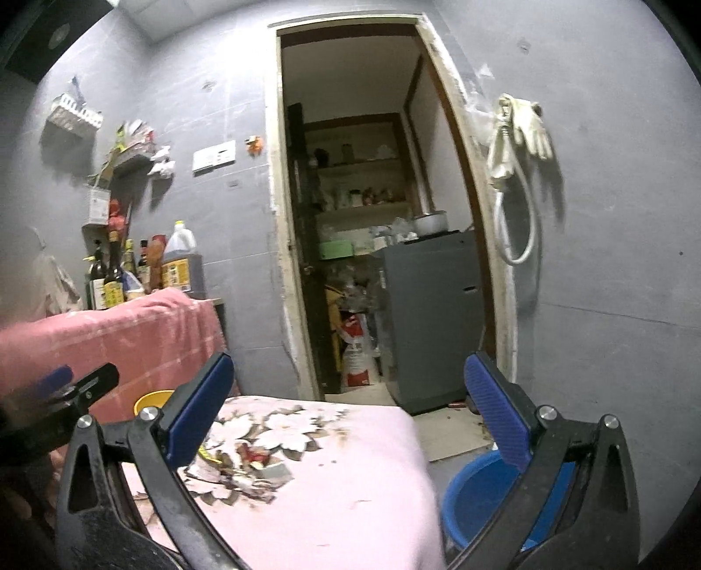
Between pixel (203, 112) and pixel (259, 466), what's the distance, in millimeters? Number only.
1146

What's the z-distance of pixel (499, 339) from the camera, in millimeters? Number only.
839

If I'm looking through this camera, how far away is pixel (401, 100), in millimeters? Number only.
1844

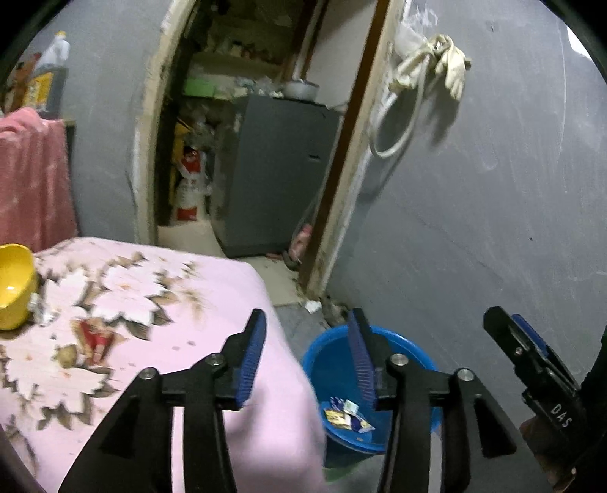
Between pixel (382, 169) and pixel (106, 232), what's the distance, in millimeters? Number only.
996

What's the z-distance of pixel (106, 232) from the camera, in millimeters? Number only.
513

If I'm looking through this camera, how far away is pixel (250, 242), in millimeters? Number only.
1231

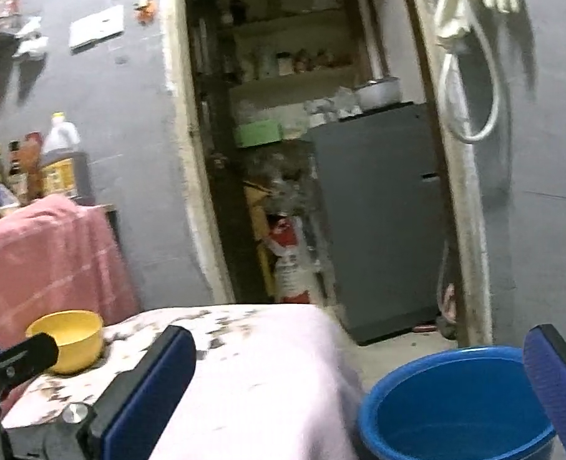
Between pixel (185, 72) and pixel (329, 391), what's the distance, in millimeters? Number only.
874

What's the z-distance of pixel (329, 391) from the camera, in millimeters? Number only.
380

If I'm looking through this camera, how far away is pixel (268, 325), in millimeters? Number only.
542

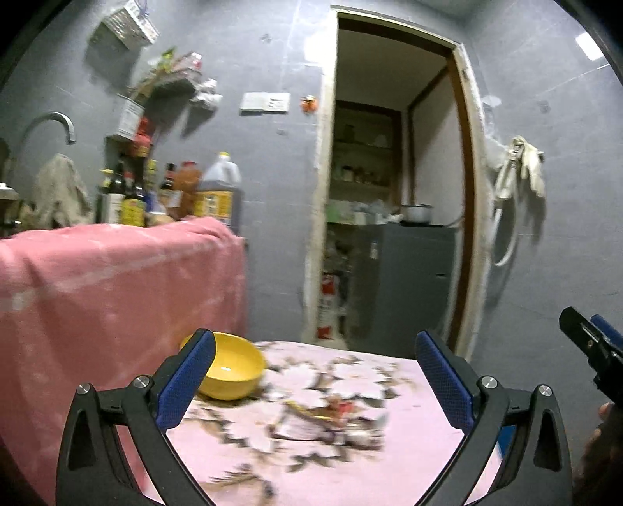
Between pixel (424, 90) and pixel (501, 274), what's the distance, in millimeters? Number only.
1613

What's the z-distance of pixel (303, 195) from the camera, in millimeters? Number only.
770

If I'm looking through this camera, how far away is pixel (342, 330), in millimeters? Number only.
1759

